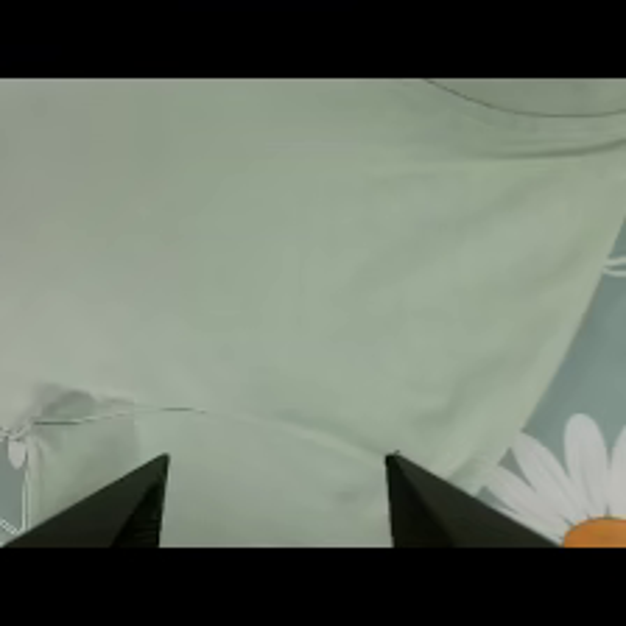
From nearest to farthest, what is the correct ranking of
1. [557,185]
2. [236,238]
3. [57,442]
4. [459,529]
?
[459,529] < [557,185] < [236,238] < [57,442]

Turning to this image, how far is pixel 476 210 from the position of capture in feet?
0.726

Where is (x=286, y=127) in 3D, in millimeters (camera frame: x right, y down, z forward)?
(5, -82, 239)

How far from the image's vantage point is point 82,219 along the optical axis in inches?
11.98

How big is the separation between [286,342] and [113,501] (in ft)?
0.456

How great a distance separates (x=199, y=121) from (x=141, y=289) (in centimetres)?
8.8

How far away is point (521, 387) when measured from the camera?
0.792ft

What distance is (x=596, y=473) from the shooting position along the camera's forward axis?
9.58 inches

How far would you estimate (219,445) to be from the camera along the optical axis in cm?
32.7

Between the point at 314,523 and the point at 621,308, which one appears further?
the point at 314,523

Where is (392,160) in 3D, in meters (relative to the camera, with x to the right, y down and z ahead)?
(0.043, -0.066, 0.226)

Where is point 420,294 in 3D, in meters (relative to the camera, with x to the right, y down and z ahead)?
(0.057, -0.020, 0.243)

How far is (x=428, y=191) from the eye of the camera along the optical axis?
225 millimetres

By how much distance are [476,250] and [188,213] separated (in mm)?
121

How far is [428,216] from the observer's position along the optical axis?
22.9 cm

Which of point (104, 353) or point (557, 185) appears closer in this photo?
point (557, 185)

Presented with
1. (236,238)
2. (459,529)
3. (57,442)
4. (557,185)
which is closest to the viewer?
(459,529)

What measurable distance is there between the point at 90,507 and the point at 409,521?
8.4 centimetres

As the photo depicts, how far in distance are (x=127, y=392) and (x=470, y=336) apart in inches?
7.25

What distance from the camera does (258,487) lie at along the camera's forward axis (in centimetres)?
32.7

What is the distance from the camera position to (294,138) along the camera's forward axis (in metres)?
0.239

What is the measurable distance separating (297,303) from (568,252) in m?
0.105

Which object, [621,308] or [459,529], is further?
[621,308]
